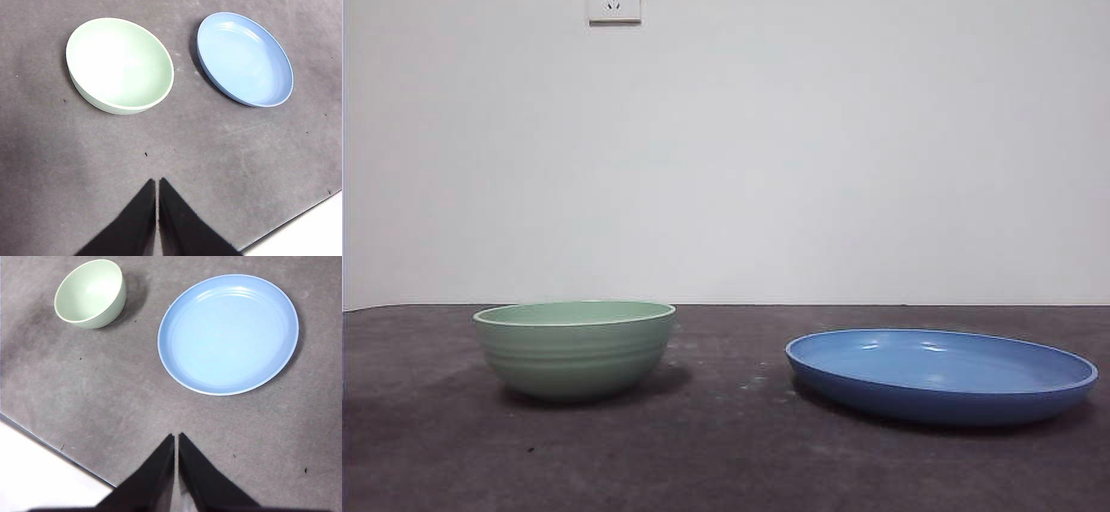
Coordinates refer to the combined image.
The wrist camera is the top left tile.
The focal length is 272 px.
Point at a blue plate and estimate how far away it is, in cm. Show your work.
Pixel: (244, 58)
Endpoints: (203, 20), (284, 101)
Size in the image = √((284 - 203)² + (101 - 20)²) = 115 px
True size ≈ 20.0 cm
Depth = focal length × true size / size in the image = 272 × 20.0 / 115 = 47.3 cm
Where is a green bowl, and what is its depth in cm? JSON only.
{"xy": [120, 64], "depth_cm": 39.2}
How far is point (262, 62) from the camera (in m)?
0.524
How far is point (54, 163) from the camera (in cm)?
31.0
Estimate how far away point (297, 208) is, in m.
0.413
